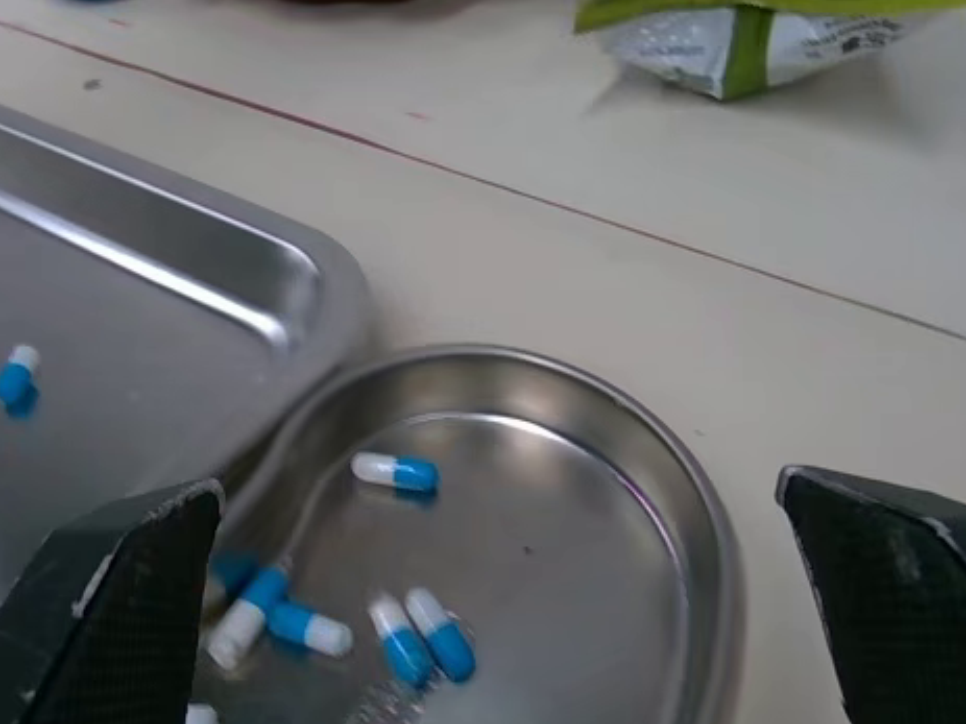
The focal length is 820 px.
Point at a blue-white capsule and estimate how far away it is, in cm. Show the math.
Location: (395, 472)
Endpoints: (351, 464), (437, 478)
Size in pixels = √((437 − 351)² + (478 − 464)²) = 87 px
Actual size ≈ 2.2 cm
Distance = focal length × actual size / size in pixels = 820 × 2.2 / 87 = 20.7 cm
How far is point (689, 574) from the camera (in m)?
0.181
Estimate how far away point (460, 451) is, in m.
0.213
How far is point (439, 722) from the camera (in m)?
0.167
